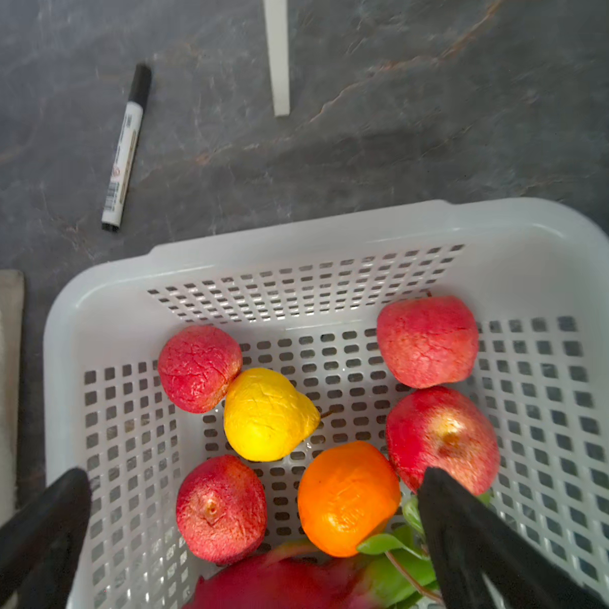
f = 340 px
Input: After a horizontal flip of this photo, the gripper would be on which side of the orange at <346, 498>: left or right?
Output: Right.
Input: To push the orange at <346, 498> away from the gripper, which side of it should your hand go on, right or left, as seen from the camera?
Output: Left.
